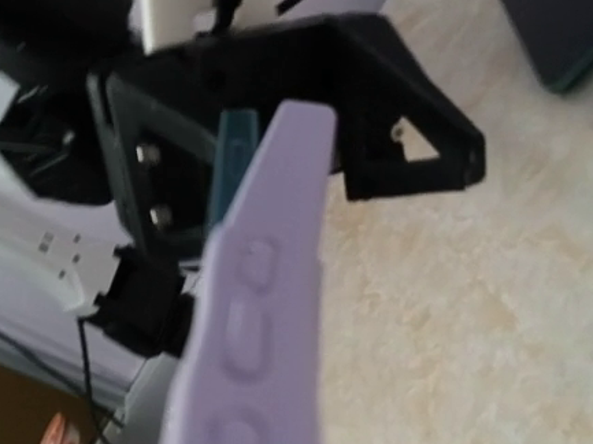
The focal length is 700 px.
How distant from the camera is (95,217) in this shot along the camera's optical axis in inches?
32.72

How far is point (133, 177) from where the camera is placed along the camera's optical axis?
8.34 inches

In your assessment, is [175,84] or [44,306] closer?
[175,84]

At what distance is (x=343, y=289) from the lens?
54.0cm

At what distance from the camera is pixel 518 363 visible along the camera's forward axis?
344 millimetres

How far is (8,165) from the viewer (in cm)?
34.8

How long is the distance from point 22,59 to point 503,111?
0.310m

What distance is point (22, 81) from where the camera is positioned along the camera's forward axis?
29.9cm

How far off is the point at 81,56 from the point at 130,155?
9.1 centimetres

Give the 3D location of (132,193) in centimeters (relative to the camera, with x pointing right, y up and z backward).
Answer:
(-5.1, 0.9, -21.5)

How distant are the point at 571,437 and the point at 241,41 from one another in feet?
0.718

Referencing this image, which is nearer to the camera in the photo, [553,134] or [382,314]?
[553,134]

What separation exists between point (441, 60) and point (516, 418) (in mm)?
326

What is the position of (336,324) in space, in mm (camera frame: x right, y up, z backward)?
(30, -77, -525)

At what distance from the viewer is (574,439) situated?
0.291m

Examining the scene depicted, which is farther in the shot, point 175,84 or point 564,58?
point 564,58

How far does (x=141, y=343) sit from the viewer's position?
61.4 cm
